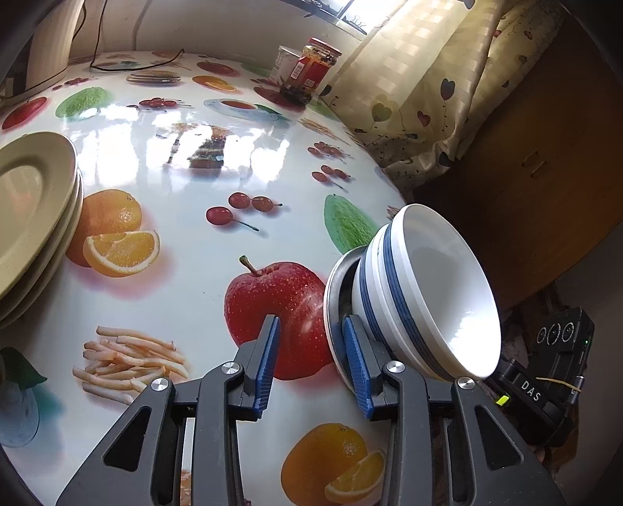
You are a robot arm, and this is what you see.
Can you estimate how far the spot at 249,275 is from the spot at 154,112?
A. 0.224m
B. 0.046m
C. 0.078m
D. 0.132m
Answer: A.
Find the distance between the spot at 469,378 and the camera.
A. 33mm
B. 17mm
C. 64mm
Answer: C.
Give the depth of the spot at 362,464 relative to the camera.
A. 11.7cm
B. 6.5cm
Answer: A.
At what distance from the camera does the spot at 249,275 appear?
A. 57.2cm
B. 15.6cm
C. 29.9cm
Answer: B.
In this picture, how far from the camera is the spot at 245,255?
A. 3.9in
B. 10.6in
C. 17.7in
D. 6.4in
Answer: D.
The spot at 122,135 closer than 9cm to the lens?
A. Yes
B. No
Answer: B.
